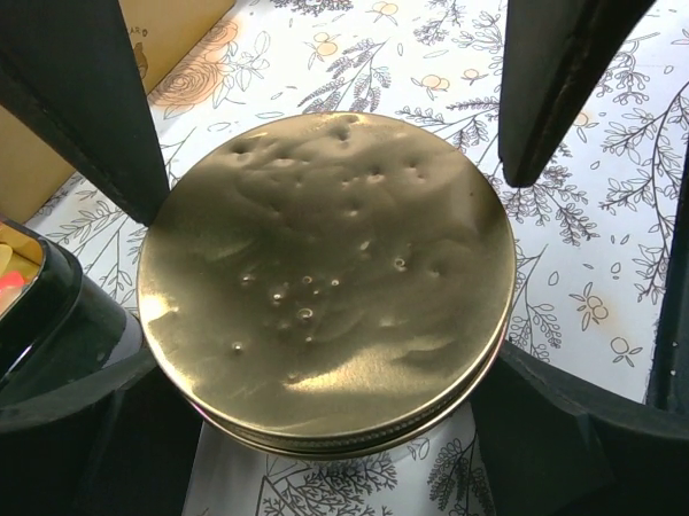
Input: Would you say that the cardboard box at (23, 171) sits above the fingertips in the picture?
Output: Yes
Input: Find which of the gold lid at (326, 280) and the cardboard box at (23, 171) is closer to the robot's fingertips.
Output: The gold lid
